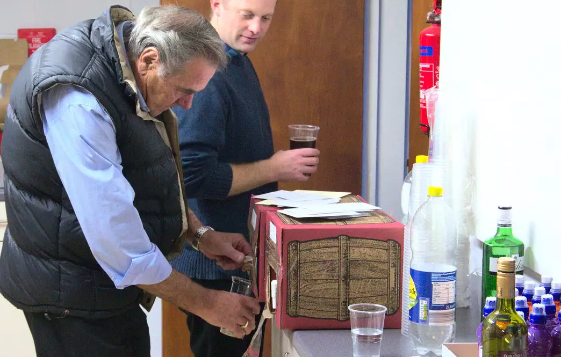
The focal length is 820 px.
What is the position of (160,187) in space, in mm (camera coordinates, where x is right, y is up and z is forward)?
(-260, -20, 1758)

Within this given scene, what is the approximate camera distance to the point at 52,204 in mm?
1673

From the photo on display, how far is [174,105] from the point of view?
1793mm

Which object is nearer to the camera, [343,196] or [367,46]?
[343,196]

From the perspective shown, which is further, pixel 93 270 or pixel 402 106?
pixel 402 106

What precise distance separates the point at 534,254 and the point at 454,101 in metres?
0.46

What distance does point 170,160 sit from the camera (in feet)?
5.84

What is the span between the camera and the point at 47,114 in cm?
158

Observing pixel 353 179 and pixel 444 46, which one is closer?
pixel 444 46

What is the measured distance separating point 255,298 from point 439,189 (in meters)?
0.57

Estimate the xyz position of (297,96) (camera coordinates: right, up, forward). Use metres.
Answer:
(0.07, 0.32, 3.19)

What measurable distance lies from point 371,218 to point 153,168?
481 millimetres

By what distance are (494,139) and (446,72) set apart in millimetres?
343

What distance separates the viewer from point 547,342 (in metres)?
1.27

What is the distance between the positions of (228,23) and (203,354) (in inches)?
35.9

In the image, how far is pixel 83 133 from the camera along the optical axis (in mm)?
1532

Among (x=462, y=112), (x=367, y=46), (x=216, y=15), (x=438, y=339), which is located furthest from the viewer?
(x=367, y=46)

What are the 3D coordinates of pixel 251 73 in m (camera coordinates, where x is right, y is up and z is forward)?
(-0.09, 0.30, 2.37)

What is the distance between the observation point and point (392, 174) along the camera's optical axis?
334cm

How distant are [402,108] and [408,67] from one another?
17 centimetres

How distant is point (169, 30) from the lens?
5.38ft

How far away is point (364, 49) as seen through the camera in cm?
328

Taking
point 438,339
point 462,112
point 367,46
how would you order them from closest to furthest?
point 438,339 < point 462,112 < point 367,46
